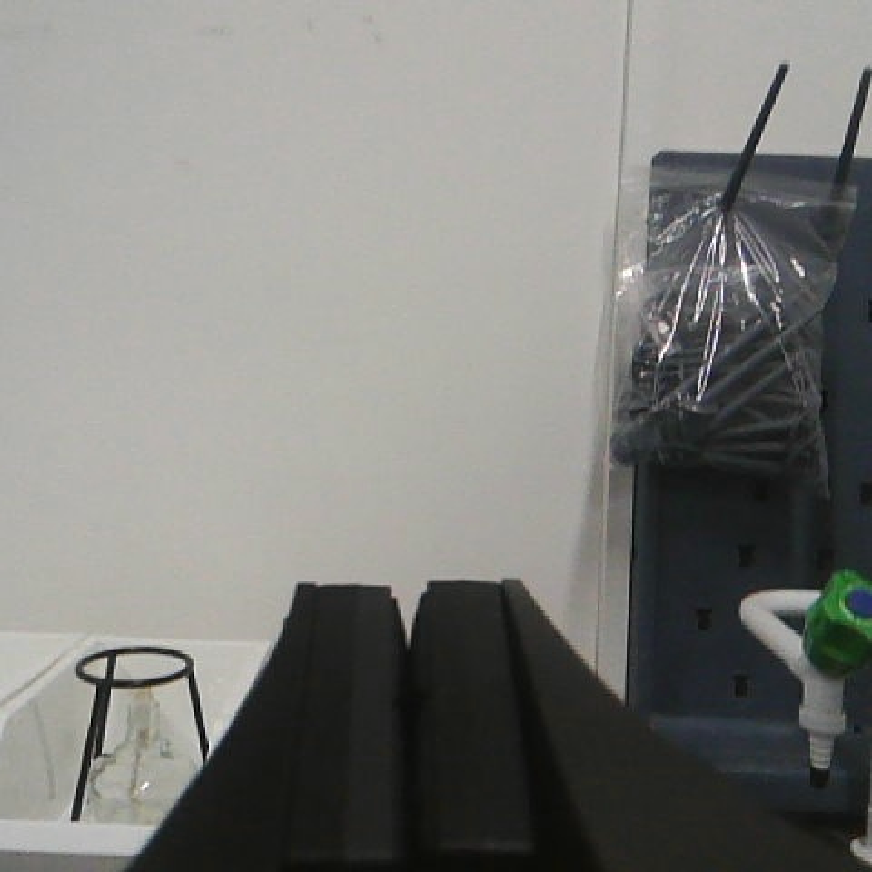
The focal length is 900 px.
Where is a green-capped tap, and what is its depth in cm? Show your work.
Pixel: (852, 616)
Edges: (825, 670), (870, 584)
Size in the image = sqrt((870 - 825)^2 + (670 - 584)^2) = 97 px
Real size ≈ 5.3 cm
Depth = focal length * real size / size in the image = 900 * 5.3 / 97 = 49.2 cm
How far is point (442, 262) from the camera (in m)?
0.815
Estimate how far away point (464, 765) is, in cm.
8.1
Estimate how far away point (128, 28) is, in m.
0.812
